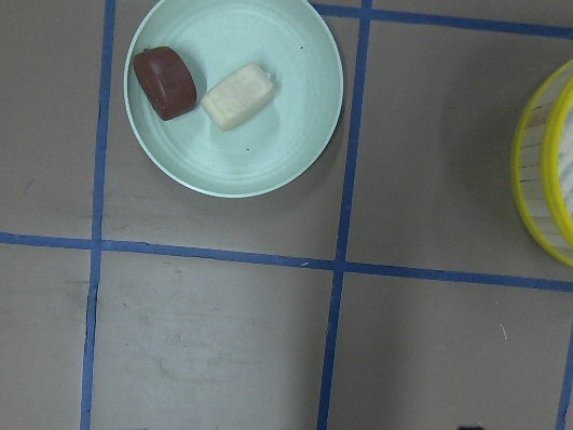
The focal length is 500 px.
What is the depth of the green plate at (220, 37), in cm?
45.8
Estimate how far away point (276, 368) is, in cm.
50.3
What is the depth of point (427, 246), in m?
0.489
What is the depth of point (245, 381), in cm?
50.4
